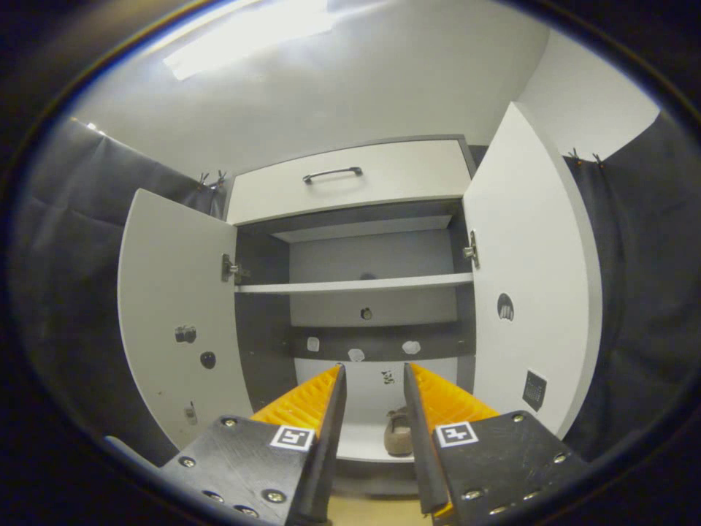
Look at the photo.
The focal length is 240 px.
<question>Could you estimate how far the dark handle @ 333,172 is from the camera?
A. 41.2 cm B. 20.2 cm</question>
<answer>A. 41.2 cm</answer>
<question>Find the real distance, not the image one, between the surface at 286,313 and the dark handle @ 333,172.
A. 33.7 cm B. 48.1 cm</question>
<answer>B. 48.1 cm</answer>
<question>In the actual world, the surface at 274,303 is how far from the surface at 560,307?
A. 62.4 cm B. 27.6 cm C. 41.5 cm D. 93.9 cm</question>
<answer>A. 62.4 cm</answer>
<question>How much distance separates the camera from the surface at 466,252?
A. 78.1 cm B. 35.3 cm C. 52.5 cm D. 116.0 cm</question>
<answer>B. 35.3 cm</answer>
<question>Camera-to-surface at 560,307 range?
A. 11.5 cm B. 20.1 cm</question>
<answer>A. 11.5 cm</answer>
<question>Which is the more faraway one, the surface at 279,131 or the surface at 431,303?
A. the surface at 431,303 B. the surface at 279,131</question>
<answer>B. the surface at 279,131</answer>
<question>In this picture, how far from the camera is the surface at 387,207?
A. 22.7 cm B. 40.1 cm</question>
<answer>B. 40.1 cm</answer>
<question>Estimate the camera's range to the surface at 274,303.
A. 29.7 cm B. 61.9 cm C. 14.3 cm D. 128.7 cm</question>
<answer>B. 61.9 cm</answer>
